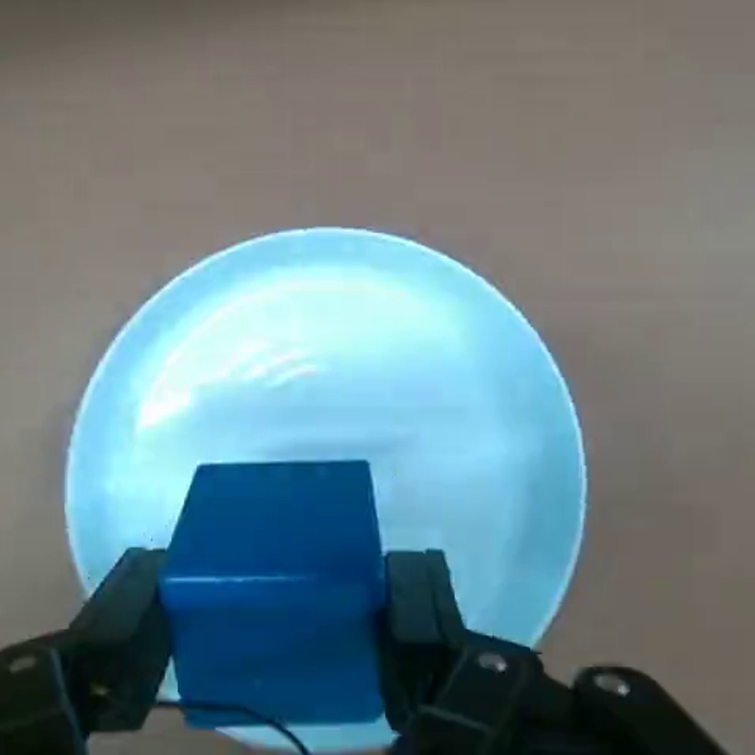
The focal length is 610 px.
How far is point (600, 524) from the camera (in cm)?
24.5
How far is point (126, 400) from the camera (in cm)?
22.1
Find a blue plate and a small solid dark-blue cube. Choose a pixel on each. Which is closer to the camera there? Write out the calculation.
Blue plate: at (318, 342), depth ≈ 23.3 cm
Small solid dark-blue cube: at (272, 574), depth ≈ 11.9 cm
Compare the depths: 11.9 < 23.3
Closer: small solid dark-blue cube
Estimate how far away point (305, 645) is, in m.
0.124
